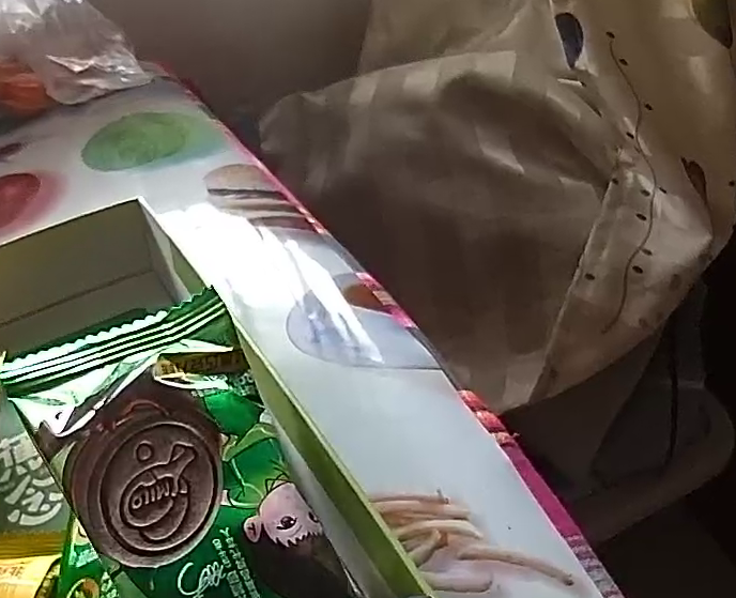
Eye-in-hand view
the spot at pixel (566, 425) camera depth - 56 cm
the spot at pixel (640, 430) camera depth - 59 cm
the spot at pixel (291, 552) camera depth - 11 cm
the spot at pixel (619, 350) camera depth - 50 cm
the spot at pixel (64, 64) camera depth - 38 cm
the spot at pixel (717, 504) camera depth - 75 cm
